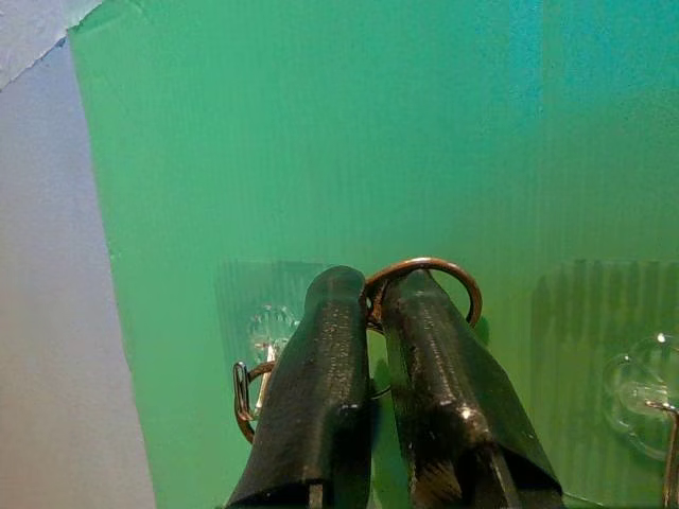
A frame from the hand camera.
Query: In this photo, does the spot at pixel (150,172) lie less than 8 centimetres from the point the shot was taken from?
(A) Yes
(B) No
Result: (B) No
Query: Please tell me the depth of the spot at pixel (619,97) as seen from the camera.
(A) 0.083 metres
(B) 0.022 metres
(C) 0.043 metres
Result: (A) 0.083 metres
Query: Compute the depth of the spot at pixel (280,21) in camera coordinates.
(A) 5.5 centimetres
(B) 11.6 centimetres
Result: (B) 11.6 centimetres
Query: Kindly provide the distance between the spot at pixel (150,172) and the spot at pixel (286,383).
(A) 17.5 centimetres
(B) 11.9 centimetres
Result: (B) 11.9 centimetres
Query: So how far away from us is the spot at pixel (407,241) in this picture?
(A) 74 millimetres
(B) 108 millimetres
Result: (B) 108 millimetres
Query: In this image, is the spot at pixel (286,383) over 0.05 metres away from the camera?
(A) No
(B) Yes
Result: (B) Yes
